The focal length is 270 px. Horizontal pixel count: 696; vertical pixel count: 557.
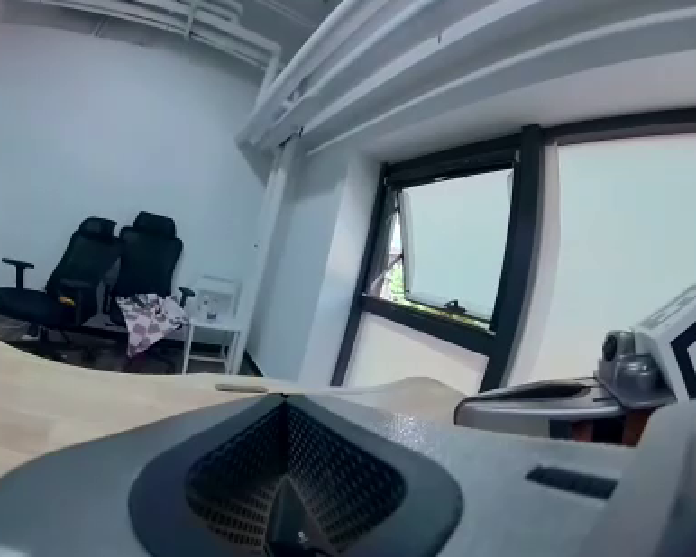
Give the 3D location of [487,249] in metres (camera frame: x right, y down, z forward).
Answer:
(0.701, -0.137, 1.338)

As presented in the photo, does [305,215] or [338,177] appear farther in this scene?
[305,215]

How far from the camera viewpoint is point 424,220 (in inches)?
66.43

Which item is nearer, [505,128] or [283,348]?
[505,128]

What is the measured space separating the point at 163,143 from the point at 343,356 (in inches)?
86.17

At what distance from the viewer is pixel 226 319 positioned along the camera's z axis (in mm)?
2015

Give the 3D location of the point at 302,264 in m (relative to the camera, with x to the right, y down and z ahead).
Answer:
(-0.315, -0.100, 1.867)

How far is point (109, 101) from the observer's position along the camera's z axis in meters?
1.420

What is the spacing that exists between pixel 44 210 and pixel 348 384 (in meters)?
2.634

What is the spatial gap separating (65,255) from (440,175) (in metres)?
2.515

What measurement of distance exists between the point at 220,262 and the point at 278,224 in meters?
0.617

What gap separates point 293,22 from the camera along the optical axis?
1793 millimetres

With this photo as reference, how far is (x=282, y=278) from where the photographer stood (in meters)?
2.096

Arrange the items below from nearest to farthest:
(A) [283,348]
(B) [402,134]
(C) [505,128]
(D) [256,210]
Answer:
(C) [505,128], (B) [402,134], (A) [283,348], (D) [256,210]

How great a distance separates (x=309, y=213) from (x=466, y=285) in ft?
3.722

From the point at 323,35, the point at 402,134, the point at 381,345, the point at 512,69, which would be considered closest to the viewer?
the point at 512,69

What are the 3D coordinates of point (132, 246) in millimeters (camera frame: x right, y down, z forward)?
(-1592, -234, 1628)

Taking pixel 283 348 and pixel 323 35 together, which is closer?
pixel 323 35

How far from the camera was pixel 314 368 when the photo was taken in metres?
1.636

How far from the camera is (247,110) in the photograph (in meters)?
2.163

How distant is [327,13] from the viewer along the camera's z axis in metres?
1.808

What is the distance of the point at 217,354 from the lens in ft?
7.396

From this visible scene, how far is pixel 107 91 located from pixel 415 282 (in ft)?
9.329
